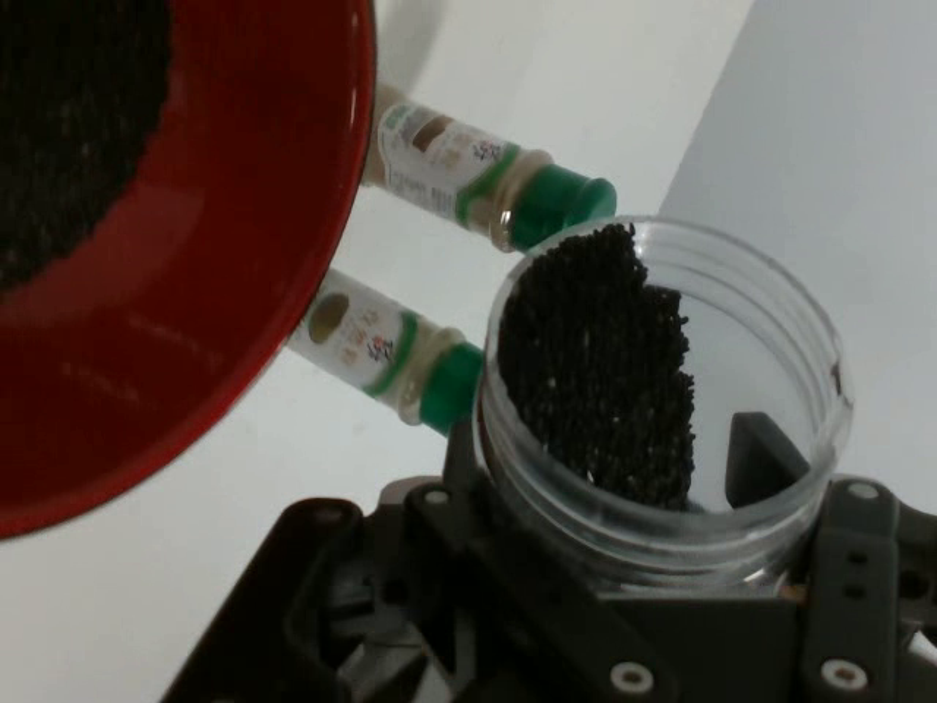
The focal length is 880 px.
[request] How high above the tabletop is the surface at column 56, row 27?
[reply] 2.4 centimetres.
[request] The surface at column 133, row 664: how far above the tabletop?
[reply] 0.0 centimetres.
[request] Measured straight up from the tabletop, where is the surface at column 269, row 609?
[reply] 14.6 centimetres.
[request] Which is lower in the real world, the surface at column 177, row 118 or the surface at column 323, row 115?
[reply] The surface at column 177, row 118.
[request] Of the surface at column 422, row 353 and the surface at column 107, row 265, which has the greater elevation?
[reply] The surface at column 422, row 353.
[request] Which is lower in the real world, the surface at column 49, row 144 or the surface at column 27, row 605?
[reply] The surface at column 27, row 605.
